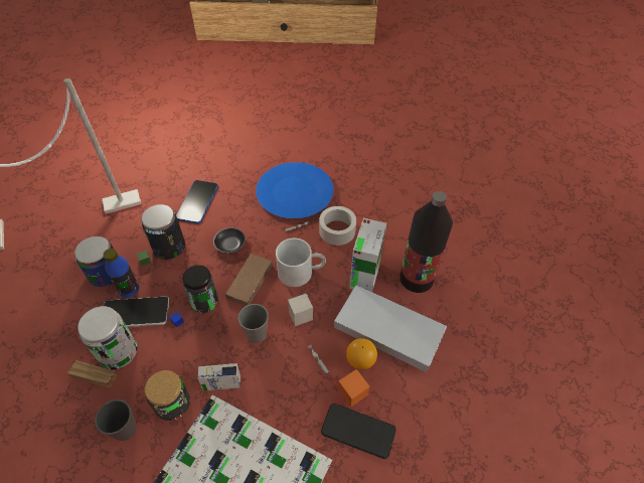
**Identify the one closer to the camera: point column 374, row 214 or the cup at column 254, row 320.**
The cup at column 254, row 320.

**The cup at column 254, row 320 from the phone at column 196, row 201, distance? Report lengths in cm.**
44 cm.

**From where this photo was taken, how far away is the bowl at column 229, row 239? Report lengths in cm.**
138 cm.

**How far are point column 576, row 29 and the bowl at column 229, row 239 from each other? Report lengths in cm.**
171 cm.

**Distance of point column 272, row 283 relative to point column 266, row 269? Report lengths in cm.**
4 cm.

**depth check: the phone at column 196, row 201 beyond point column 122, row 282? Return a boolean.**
True

